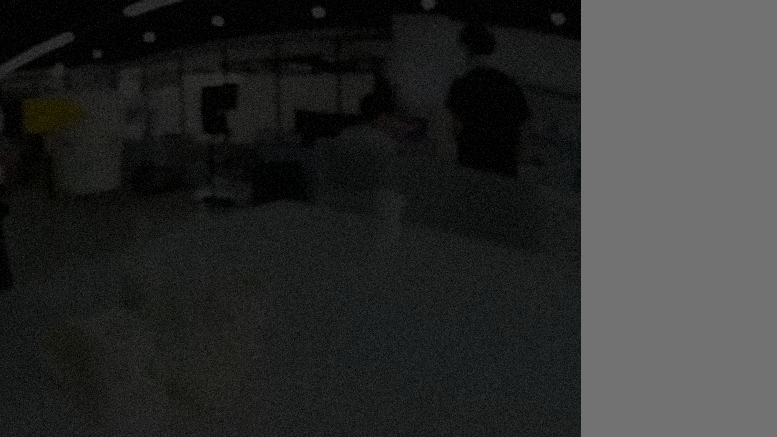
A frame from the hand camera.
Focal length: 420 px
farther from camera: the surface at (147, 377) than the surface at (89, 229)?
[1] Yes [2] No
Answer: [2] No
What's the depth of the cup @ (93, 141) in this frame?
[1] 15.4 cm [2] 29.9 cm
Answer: [2] 29.9 cm
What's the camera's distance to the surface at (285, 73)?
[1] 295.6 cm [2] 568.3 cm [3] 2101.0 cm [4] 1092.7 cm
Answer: [2] 568.3 cm
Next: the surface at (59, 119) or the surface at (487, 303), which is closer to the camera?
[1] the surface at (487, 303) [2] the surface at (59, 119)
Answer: [2] the surface at (59, 119)
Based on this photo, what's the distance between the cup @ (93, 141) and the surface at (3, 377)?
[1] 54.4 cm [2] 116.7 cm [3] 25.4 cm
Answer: [3] 25.4 cm
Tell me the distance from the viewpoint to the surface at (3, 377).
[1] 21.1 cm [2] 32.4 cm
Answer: [2] 32.4 cm
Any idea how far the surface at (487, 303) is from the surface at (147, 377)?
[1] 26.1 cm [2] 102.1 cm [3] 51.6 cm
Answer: [3] 51.6 cm
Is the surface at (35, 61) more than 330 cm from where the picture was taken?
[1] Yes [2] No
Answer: [1] Yes
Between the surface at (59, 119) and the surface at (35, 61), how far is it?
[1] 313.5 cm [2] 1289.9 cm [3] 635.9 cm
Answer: [3] 635.9 cm
